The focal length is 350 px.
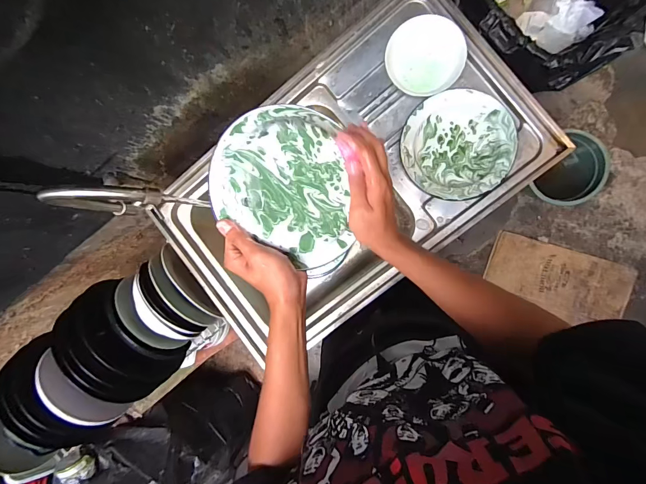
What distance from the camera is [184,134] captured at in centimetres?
76.8

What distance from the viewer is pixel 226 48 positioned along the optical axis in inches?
24.60

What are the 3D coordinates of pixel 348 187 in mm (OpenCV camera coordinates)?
(33, -71, 456)

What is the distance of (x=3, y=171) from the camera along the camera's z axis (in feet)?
1.76

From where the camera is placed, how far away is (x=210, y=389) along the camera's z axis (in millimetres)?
1267

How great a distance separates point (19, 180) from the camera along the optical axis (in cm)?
57.4

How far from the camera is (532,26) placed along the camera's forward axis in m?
1.02

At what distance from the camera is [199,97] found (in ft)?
2.26

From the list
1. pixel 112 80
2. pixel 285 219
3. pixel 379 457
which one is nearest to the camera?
pixel 379 457

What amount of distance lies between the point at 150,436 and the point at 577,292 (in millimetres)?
1630

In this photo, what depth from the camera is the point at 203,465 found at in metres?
1.18

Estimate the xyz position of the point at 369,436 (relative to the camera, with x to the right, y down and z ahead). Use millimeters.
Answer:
(41, 173, 313)

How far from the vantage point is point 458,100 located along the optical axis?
696mm

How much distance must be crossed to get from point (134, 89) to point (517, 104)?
0.70m

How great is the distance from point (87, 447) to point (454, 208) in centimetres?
133.4

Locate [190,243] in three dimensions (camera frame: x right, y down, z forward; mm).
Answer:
(-305, 3, 813)

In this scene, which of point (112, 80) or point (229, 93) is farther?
point (229, 93)

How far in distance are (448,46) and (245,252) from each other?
55.7cm

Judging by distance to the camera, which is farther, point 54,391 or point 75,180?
point 54,391

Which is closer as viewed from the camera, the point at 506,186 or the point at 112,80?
the point at 112,80

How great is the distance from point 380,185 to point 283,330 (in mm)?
214

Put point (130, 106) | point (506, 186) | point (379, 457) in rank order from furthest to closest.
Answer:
point (506, 186) > point (130, 106) > point (379, 457)

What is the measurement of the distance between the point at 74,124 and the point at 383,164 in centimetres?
48.4
